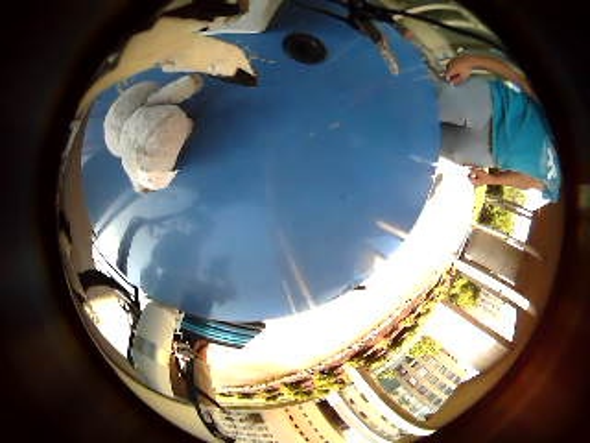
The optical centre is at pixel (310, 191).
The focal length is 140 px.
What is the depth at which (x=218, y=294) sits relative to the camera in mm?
194

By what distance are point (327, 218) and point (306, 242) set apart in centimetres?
5.3

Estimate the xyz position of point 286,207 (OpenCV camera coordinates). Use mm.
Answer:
(-31, 2, 203)

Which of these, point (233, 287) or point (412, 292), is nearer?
point (233, 287)

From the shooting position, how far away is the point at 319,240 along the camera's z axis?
0.242m

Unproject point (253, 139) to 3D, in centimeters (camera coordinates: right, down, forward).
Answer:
(-7.0, -8.6, 16.1)

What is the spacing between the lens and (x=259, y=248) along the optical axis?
0.668 feet

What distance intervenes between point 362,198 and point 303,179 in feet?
0.411

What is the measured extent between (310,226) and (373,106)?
0.253 m

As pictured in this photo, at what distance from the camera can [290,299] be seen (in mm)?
256

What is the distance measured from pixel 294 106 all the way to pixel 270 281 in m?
0.284

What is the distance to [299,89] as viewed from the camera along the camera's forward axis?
0.160 metres

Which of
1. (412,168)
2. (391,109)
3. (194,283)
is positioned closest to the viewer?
(194,283)

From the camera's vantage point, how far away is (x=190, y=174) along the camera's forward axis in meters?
0.141

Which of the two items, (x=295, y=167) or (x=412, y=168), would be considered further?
(x=412, y=168)

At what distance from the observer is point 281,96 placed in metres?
0.156

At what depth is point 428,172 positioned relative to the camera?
346 mm

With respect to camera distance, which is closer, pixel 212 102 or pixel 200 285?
pixel 212 102

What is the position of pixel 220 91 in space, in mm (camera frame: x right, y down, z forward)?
(-112, -148, 125)

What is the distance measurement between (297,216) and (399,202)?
0.863 ft

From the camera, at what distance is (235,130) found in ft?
0.487

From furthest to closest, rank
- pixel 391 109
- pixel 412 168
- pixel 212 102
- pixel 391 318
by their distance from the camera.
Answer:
pixel 391 318
pixel 412 168
pixel 391 109
pixel 212 102

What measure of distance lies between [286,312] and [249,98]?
40.0cm
